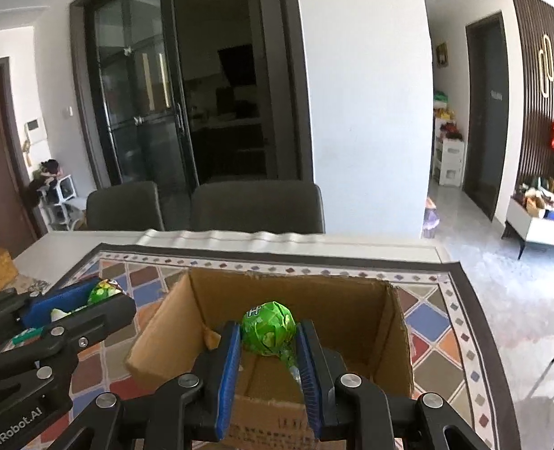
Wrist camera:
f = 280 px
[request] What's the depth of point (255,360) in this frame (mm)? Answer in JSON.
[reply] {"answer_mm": 342}
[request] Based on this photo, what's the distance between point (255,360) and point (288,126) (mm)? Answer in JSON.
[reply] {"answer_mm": 1314}
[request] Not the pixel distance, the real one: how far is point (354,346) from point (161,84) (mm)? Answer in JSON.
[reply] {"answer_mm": 1717}
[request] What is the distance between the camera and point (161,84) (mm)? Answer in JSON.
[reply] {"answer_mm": 1435}
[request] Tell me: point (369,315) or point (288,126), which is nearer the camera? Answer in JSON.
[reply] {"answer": "point (369,315)"}
